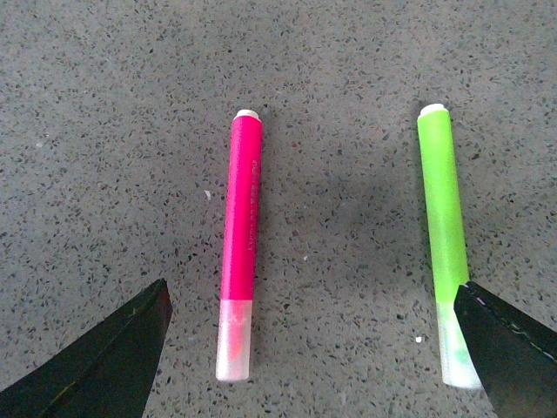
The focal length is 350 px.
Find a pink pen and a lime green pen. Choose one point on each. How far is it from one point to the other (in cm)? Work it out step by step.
Pink pen: at (242, 199), depth ≈ 16.7 cm
Lime green pen: at (447, 244), depth ≈ 15.6 cm
Offset in the image plane ≈ 9.6 cm
Depth offset = 16.7 − 15.6 = 1.1 cm
Straight-line distance = √(offset in the image plane² + depth offset²) = √(9.6² + 1.1²) = 9.7 cm
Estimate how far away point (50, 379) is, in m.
0.062
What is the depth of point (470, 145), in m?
0.176
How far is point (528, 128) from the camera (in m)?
0.175
